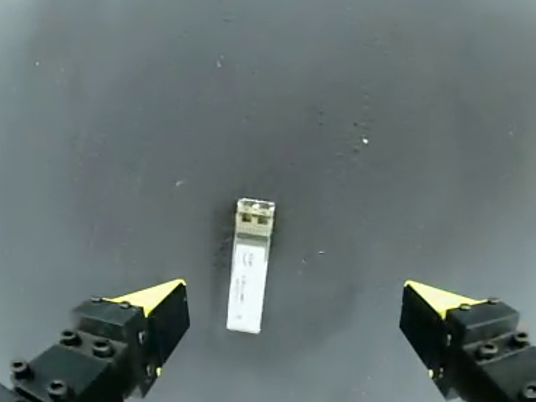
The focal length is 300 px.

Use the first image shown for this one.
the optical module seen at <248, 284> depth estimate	11.4 cm
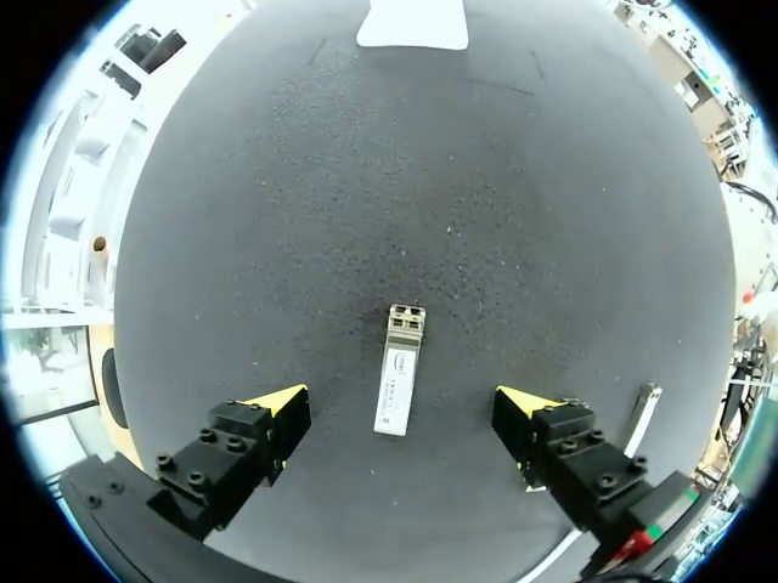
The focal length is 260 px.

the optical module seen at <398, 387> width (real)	1.4 cm
